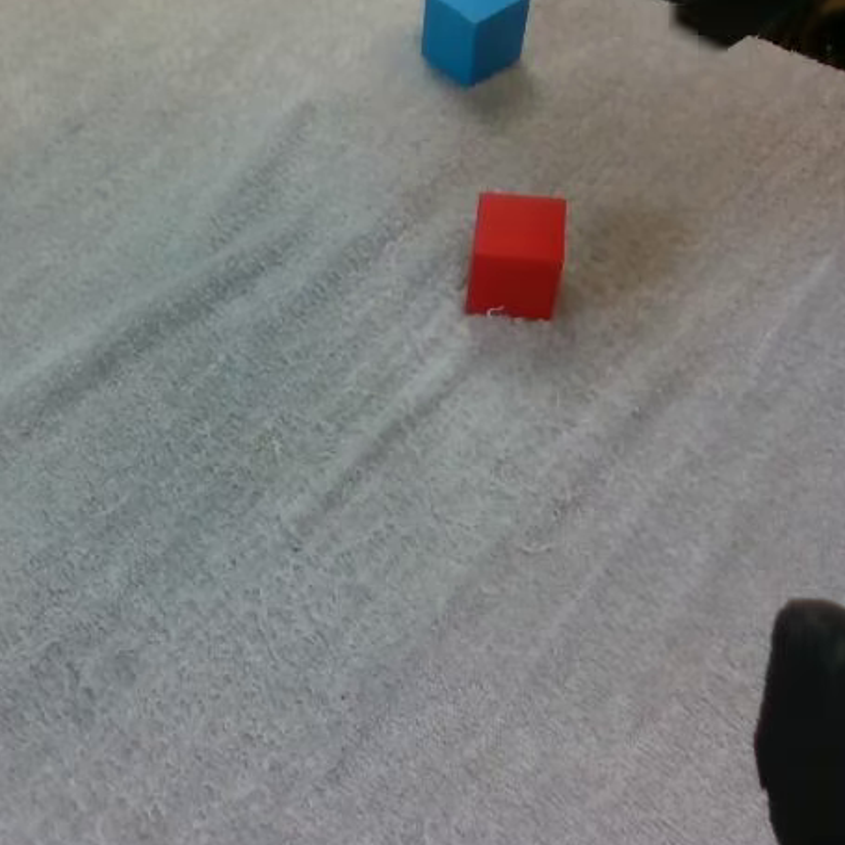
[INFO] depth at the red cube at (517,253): 493 mm
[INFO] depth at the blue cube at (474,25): 589 mm
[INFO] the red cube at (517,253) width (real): 40 mm
